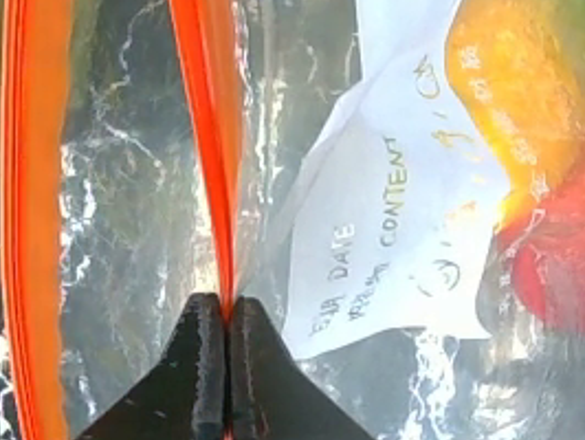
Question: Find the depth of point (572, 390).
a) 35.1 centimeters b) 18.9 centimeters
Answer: a)

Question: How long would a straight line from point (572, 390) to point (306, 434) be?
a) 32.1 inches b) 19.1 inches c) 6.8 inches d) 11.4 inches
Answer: d)

